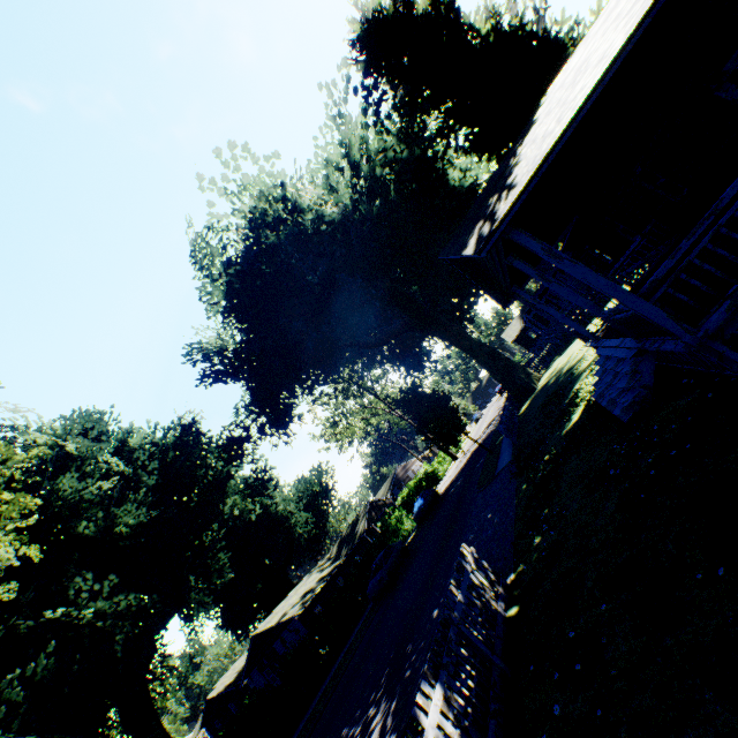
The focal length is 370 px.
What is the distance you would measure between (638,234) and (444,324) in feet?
58.1

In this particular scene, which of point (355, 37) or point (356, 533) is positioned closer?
point (355, 37)

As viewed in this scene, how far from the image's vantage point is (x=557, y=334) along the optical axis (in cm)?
3241

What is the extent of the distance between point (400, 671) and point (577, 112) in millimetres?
13434

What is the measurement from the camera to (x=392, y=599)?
64.5ft

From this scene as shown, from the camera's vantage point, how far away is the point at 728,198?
542cm

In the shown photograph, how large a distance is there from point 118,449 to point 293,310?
1773cm

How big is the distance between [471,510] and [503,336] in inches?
2134

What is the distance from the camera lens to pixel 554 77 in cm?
1691

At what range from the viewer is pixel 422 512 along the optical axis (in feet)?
106

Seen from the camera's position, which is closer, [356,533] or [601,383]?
[601,383]

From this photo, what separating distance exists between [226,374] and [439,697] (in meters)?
30.1

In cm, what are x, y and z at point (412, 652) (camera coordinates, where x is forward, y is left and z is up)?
(1062, -125, -815)

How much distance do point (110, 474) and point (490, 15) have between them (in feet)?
120

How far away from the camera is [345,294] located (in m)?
24.0

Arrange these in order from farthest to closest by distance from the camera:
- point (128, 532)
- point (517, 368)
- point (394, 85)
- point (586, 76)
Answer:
point (517, 368) → point (128, 532) → point (394, 85) → point (586, 76)

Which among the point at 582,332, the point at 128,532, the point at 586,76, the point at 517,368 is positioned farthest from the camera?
the point at 517,368

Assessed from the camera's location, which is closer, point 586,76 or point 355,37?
point 586,76

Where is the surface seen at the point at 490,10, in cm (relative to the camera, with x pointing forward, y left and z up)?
(1664, -549, 1615)

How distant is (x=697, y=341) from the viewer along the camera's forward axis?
18.4ft

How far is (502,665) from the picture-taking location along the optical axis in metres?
5.78

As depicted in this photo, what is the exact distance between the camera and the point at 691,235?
560 cm

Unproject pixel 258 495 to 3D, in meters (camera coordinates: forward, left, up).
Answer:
(33.53, 10.01, -11.47)
